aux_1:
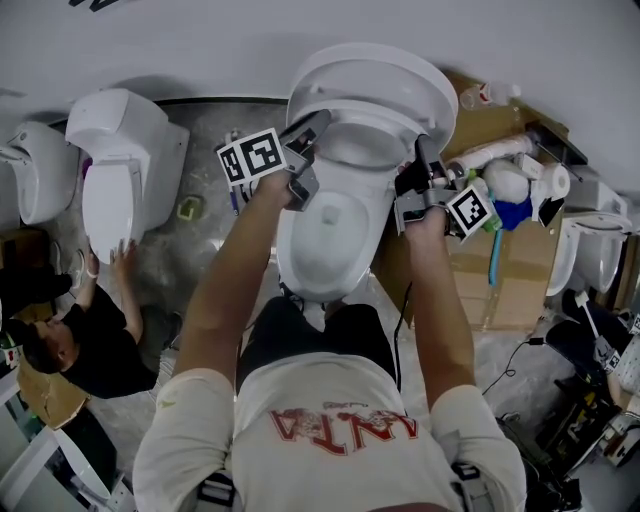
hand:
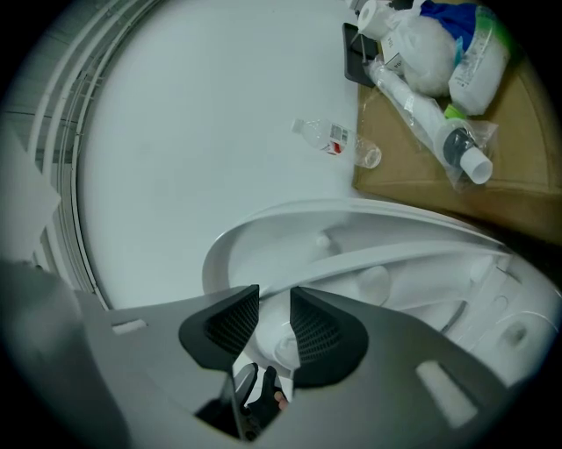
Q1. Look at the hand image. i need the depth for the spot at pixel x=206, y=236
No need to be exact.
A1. 0.41 m.

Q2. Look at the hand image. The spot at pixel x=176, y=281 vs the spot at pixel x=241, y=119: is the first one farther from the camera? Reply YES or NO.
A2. YES.

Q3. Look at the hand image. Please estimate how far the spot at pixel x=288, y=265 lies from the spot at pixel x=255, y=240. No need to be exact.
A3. 0.06 m.

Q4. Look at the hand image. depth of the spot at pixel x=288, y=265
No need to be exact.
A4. 0.18 m.

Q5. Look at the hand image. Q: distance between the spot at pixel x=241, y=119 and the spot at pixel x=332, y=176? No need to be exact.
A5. 0.32 m.

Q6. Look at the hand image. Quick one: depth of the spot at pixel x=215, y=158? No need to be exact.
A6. 0.36 m.

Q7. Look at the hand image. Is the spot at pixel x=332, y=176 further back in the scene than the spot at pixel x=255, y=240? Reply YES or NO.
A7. YES.

